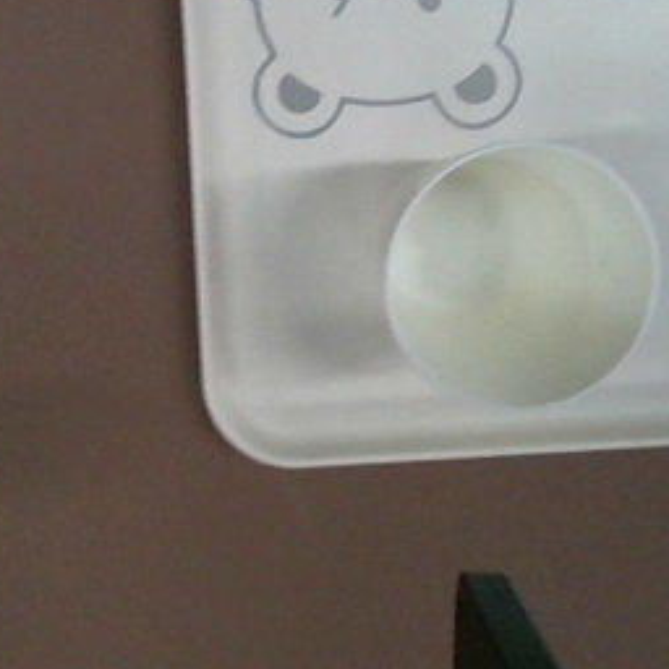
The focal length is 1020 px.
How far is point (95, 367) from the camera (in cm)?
37.0
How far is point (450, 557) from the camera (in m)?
0.38
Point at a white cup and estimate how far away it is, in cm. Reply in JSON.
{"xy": [521, 265], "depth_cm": 36.3}
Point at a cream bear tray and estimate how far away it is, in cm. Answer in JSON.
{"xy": [615, 126], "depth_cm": 35.7}
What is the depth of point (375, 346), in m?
0.37
